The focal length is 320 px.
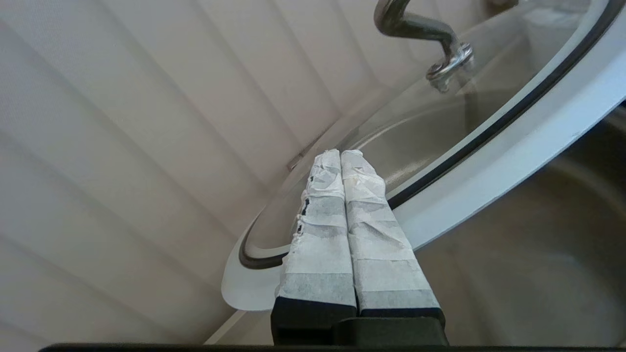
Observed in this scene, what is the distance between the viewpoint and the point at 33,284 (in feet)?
1.09

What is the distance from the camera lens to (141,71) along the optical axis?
0.32 metres

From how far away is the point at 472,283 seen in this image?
1.009 ft

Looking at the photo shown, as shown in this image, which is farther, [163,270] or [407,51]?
[407,51]

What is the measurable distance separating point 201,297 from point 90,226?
17.3 centimetres

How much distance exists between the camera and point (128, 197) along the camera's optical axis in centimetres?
35.6

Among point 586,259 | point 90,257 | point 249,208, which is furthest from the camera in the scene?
point 249,208

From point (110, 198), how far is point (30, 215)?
7.0cm

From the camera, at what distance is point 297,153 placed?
463 mm

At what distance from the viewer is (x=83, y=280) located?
0.36m

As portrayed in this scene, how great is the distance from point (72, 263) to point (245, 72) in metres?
0.29

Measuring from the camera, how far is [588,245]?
0.27 metres

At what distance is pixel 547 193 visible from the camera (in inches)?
12.40

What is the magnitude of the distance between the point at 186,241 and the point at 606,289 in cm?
42.4

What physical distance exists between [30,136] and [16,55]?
71 mm

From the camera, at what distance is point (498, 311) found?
0.28 m

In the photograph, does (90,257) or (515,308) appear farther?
(90,257)

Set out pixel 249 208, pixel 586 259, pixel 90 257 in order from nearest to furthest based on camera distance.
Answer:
pixel 586 259 → pixel 90 257 → pixel 249 208

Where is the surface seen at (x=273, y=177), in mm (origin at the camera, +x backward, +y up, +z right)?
(-455, 4, -58)

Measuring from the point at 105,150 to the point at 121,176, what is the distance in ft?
0.11

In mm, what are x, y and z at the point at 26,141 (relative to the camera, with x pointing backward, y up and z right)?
(-294, 37, -269)

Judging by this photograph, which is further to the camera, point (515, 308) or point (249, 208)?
point (249, 208)

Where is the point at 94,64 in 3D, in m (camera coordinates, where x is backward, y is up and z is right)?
(-0.301, 0.111, -0.210)
